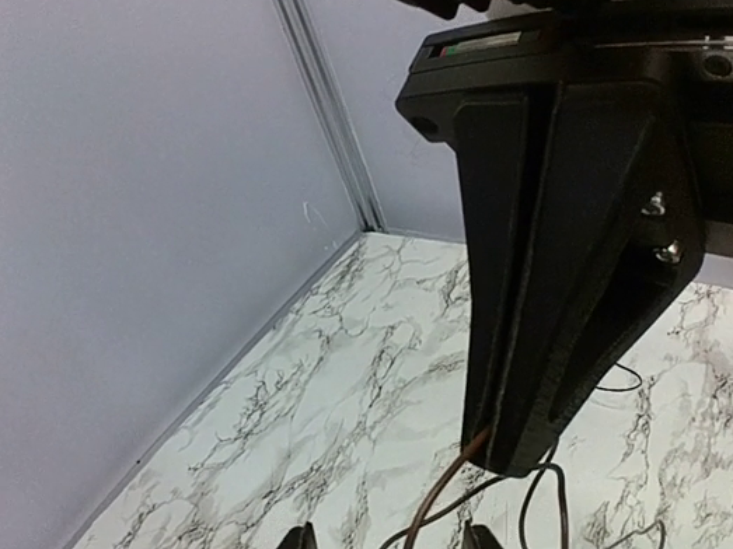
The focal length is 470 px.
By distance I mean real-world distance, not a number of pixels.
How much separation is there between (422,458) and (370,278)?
1.023ft

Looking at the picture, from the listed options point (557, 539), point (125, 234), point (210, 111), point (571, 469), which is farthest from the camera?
point (210, 111)

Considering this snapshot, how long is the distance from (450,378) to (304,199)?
37.6cm

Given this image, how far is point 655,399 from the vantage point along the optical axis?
1.237 ft

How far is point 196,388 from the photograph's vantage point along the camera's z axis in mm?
614

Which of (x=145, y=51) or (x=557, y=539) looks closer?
(x=557, y=539)

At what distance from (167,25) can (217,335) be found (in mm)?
420

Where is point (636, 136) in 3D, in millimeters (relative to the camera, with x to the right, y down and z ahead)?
(44, -23, 66)

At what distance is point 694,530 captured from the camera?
27.1 centimetres

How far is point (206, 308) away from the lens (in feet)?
2.03

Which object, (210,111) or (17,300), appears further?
(210,111)

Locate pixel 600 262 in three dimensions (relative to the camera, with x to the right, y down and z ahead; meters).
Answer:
(0.039, -0.002, 0.073)

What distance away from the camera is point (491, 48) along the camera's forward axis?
0.317ft

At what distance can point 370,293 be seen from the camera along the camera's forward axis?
65.4 cm

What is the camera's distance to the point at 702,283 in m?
0.46

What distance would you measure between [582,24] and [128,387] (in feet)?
1.98

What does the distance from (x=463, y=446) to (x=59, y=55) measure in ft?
1.83

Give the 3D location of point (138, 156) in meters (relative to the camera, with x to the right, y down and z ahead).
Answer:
(-0.273, -0.144, 0.511)

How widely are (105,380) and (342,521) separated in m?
0.34

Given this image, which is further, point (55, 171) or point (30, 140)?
point (55, 171)

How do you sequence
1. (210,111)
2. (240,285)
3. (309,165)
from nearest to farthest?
(210,111) → (240,285) → (309,165)

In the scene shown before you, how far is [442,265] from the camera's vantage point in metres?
0.65

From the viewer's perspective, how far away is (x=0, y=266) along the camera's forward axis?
1.320 feet
